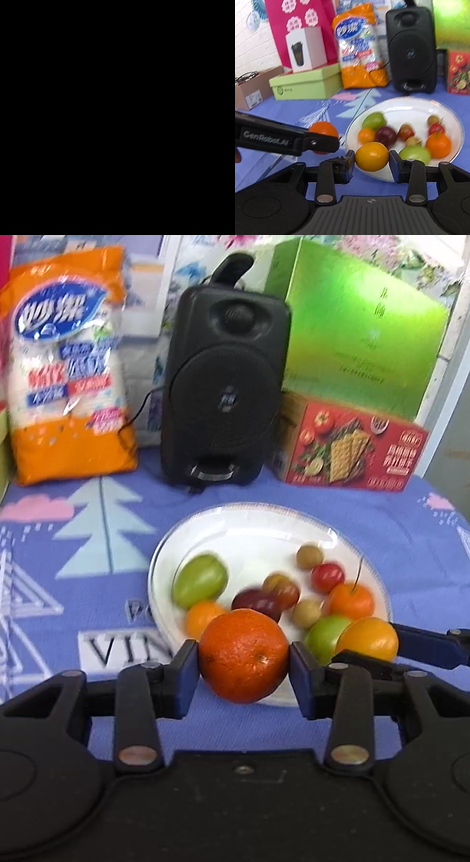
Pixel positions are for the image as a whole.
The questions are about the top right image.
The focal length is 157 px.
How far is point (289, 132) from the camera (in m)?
0.096
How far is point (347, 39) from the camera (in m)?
0.420
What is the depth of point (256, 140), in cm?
7.7
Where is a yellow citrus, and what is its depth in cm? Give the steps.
Pixel: (372, 156)
Edge pixels: (371, 142), (372, 172)
Span in the image = sqrt((372 - 371)^2 + (172 - 142)^2) = 30 px
True span ≈ 2.6 cm
Distance from the camera = focal length * true span / span in the image = 157 * 2.6 / 30 = 13.6 cm
